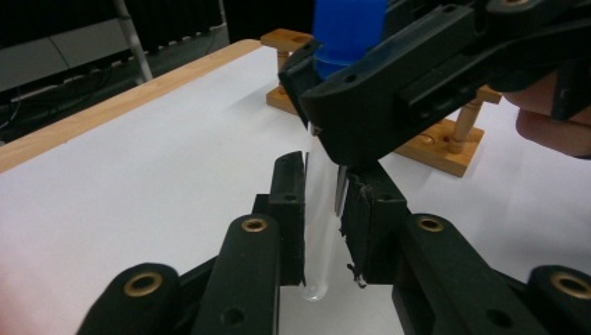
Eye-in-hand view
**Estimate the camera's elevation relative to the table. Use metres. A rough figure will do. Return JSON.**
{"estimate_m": 0.20}

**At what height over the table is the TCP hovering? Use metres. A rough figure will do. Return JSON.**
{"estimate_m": 0.12}

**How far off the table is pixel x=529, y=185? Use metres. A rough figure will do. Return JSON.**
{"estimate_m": 0.00}

